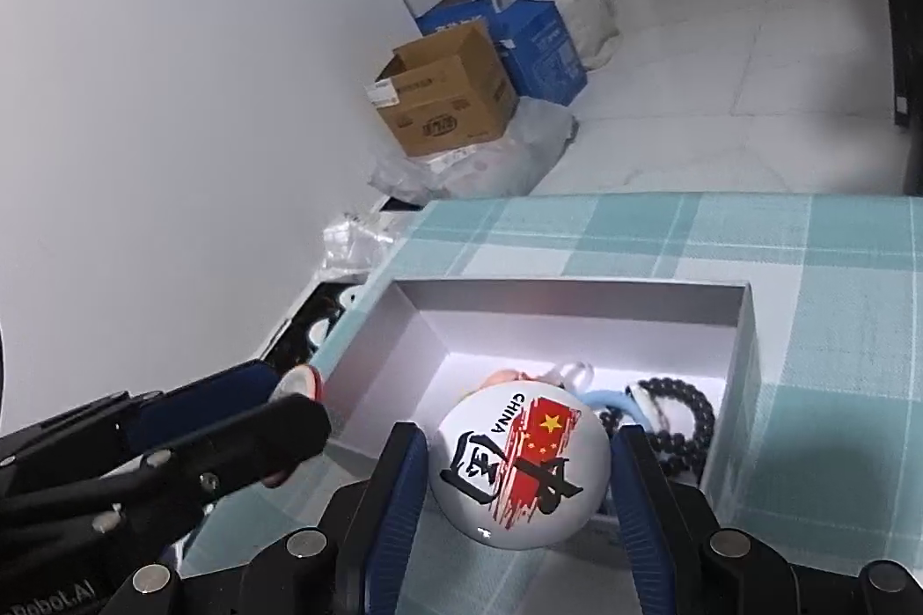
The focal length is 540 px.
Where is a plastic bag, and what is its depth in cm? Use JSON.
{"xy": [508, 164], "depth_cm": 111.1}
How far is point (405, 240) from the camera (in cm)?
41.8
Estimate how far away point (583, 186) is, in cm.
112.0
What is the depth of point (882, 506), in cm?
15.9
